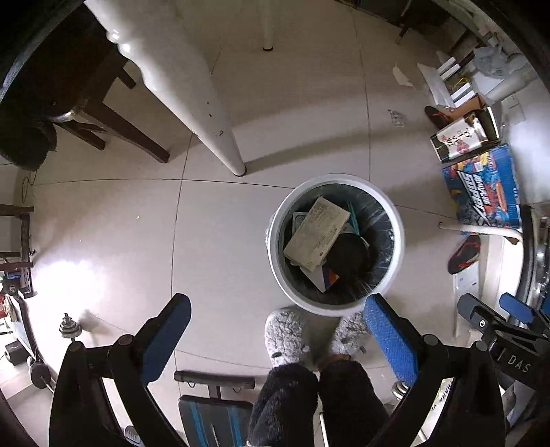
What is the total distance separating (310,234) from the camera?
401mm

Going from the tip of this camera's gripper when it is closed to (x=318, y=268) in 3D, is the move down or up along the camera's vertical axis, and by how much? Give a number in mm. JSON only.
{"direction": "down", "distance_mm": 34}

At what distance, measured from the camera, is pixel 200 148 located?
23.94 inches

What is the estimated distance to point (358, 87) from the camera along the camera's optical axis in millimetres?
601

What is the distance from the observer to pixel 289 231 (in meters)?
0.434

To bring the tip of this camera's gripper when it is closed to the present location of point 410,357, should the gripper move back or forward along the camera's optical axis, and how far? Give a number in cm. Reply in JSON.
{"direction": "back", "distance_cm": 7.1}

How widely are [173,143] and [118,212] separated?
32.4 cm

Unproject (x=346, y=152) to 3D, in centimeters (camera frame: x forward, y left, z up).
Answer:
(60.4, -22.5, 26.0)

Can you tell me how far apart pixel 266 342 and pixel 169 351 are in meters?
0.541

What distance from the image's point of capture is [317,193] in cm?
38.2

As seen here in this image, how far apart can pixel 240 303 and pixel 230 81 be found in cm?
76.8

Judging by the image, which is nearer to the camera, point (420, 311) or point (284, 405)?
point (284, 405)

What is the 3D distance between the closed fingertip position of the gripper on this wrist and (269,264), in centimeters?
47.9

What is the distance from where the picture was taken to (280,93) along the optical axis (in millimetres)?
605

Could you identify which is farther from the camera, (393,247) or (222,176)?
(222,176)

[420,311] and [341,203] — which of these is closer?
[341,203]

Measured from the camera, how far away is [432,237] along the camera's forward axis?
60.0cm

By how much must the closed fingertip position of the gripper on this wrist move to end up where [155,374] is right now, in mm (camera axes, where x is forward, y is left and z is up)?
(-66, 51, -25)

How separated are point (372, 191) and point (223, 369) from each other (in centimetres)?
70.1

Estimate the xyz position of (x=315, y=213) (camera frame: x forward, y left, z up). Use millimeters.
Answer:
(407, -78, 42)

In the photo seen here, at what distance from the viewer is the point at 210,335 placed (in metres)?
0.609

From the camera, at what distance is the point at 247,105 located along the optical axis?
0.607 metres

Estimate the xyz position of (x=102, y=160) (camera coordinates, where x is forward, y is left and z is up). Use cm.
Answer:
(61.2, 71.9, 30.8)

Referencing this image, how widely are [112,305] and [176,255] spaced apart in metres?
0.398

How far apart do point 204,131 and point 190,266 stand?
44.3 centimetres
